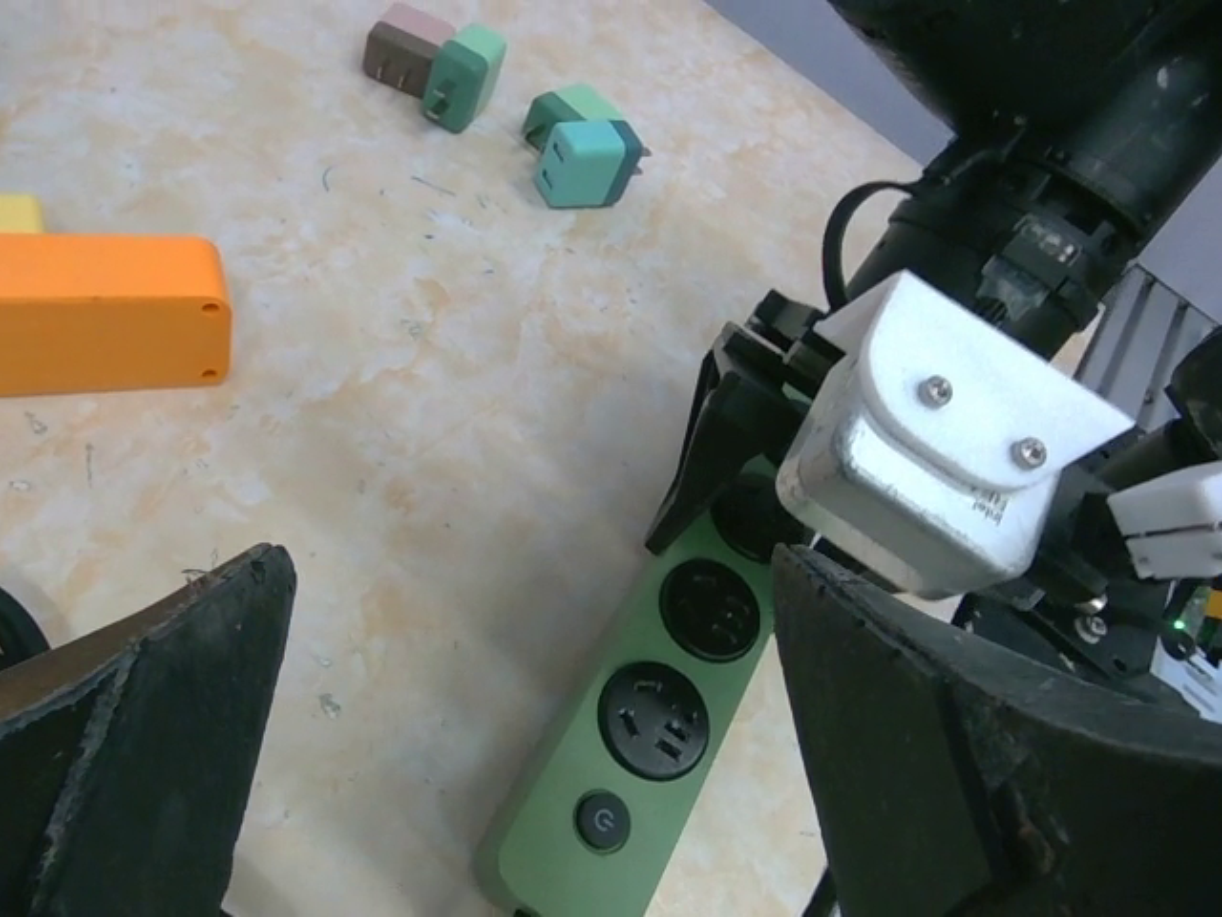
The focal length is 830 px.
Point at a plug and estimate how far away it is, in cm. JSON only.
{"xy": [466, 65], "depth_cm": 43.0}
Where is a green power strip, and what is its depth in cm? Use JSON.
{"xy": [573, 854], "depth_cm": 24.0}
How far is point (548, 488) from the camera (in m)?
0.347
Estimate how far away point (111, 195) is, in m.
0.358
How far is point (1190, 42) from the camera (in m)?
0.186
